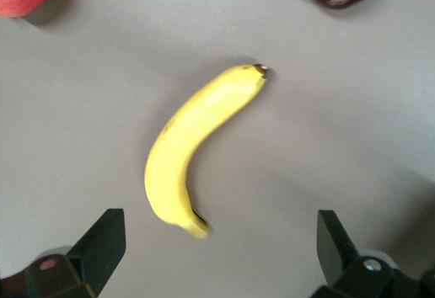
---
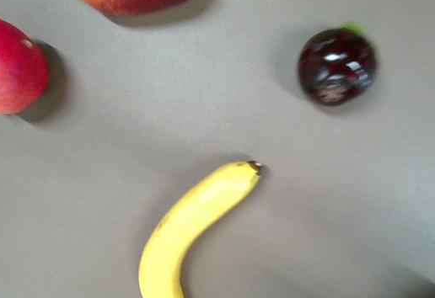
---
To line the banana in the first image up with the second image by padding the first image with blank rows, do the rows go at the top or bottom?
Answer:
top
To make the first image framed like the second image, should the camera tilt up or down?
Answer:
up
